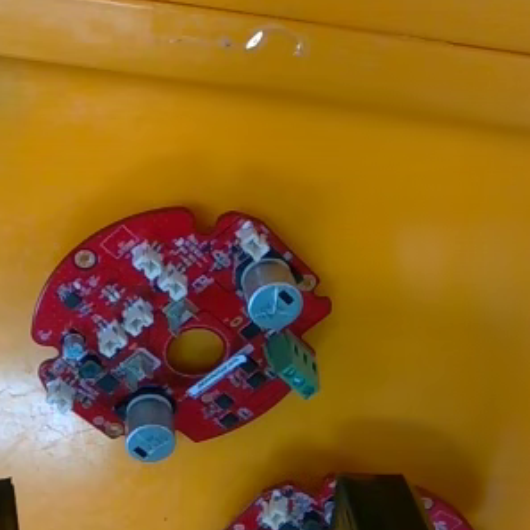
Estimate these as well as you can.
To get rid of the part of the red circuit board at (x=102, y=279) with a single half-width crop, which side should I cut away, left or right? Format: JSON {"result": "left"}
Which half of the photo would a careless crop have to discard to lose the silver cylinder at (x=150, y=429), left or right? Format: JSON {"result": "left"}
